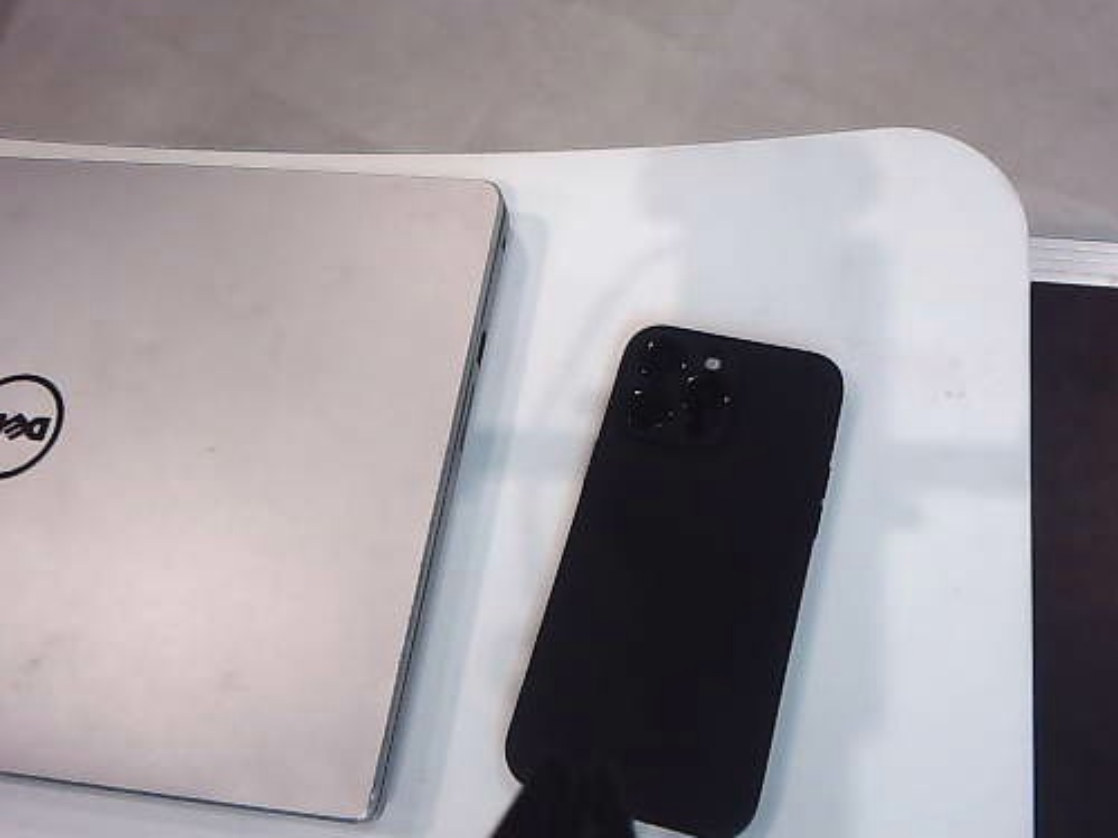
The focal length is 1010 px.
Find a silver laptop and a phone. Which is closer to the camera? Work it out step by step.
Silver laptop: at (211, 363), depth ≈ 36.7 cm
Phone: at (654, 678), depth ≈ 31.8 cm
Comparison: 31.8 < 36.7
Answer: phone
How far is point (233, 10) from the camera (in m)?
1.382
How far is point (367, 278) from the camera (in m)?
0.374
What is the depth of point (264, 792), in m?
0.308
